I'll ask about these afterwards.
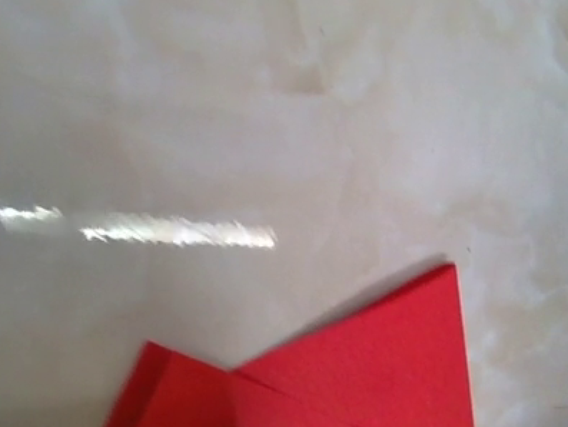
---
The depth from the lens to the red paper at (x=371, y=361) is 10.9 centimeters.
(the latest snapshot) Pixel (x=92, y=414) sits 7.6 centimeters from the camera.
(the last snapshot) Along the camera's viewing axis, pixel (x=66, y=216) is 7.2 centimeters out.
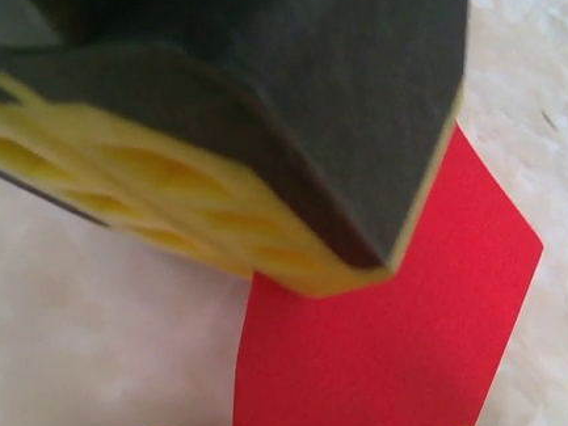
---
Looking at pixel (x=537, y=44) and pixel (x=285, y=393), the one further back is pixel (x=537, y=44).
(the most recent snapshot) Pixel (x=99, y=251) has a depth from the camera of 13.5 centimeters.
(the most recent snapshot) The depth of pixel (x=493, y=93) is 24.2 centimeters.
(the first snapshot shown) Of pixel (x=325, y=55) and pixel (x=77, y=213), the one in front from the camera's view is pixel (x=77, y=213).
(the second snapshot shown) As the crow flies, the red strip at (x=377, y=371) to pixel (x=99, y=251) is 7.9 centimeters.
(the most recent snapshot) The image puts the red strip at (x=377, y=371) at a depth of 13.4 centimeters.
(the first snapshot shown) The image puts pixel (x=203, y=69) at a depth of 8.3 centimeters.
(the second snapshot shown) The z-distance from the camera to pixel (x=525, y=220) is 19.3 centimeters.
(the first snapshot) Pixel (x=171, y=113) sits 8.1 centimeters from the camera.
